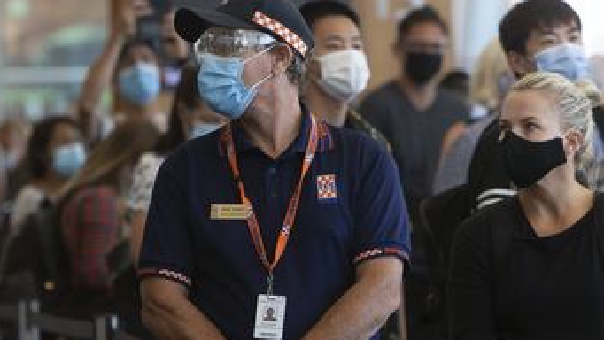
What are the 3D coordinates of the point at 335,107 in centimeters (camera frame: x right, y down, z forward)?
(10, -18, 1023)

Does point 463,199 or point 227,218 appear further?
point 463,199

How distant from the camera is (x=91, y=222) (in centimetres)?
1362

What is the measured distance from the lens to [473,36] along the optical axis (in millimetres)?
26381

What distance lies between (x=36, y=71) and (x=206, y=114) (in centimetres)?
1791

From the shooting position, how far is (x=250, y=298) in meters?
7.25

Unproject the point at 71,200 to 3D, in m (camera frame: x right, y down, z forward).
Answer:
(-0.88, 0.12, 13.78)

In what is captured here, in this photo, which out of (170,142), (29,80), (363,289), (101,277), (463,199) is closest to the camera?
(363,289)

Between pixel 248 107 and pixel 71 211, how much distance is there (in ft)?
21.0

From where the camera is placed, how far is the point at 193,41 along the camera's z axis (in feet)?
25.0

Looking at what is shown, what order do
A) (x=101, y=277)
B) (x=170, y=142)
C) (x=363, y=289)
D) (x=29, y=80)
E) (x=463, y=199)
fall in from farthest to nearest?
1. (x=29, y=80)
2. (x=101, y=277)
3. (x=170, y=142)
4. (x=463, y=199)
5. (x=363, y=289)

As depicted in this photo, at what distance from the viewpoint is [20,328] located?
43.5ft

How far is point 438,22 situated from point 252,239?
22.6 feet

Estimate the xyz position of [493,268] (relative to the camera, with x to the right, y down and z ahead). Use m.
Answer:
(0.43, 0.22, 8.02)

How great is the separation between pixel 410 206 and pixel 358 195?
456cm

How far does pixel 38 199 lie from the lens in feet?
53.5

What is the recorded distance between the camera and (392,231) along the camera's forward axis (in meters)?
7.39

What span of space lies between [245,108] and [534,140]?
35.0 inches

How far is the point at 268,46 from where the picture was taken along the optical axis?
24.3 ft

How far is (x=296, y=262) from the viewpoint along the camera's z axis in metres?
7.26

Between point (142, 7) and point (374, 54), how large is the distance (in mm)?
3624

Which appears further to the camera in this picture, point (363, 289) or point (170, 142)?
point (170, 142)

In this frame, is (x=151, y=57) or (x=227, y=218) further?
(x=151, y=57)
